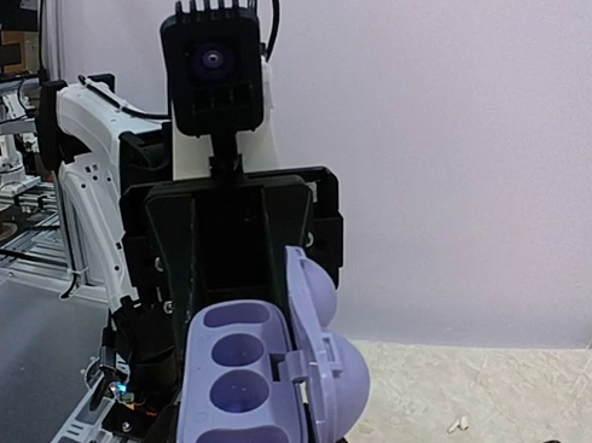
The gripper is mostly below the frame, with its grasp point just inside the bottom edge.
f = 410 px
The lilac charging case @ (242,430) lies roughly 2.1 cm from the fingertips.
